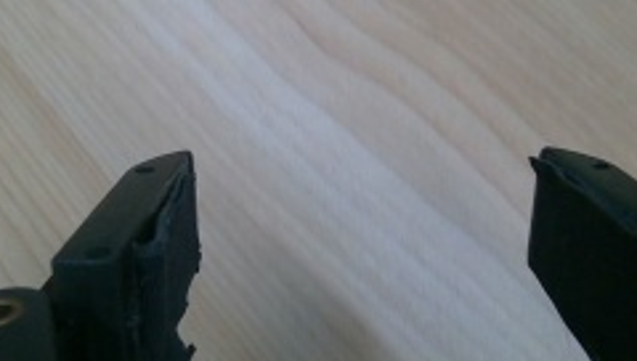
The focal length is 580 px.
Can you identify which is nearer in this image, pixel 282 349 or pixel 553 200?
pixel 553 200

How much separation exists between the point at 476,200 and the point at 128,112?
97mm

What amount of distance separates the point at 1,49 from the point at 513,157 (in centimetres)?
14.4

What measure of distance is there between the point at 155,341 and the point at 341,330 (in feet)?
0.240

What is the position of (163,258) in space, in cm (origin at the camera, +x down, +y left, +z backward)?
(1.0, 2.0, -7.3)

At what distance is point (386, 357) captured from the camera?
14.2 centimetres

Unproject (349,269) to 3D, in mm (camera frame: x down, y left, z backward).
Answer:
(22, -8, -147)

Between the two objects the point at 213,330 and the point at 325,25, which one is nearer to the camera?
the point at 213,330

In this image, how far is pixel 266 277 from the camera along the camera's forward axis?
14.2cm

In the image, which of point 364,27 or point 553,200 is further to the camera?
point 364,27

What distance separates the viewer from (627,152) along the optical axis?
17.7cm

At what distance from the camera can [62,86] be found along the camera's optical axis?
14.7 cm

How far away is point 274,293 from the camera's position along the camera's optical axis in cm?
14.1

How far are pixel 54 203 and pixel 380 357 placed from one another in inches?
3.40

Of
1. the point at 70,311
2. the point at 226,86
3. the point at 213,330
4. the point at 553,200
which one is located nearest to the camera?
the point at 70,311

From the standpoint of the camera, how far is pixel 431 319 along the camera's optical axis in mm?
147

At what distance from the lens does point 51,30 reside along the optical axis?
15.2cm

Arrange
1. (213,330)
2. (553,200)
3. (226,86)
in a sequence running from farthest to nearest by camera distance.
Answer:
(226,86) > (213,330) > (553,200)

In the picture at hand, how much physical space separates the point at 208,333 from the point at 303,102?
0.216 ft

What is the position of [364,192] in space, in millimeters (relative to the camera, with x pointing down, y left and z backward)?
(3, -12, -155)

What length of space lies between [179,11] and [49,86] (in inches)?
1.61

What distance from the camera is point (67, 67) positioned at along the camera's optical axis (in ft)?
0.490

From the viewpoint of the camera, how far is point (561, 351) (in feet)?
0.496
